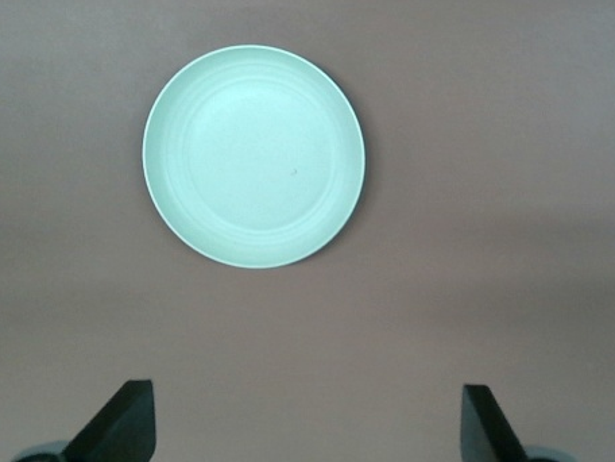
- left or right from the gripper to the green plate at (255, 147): Left.
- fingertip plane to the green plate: 39 centimetres.
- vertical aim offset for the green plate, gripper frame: Up: 7 centimetres.
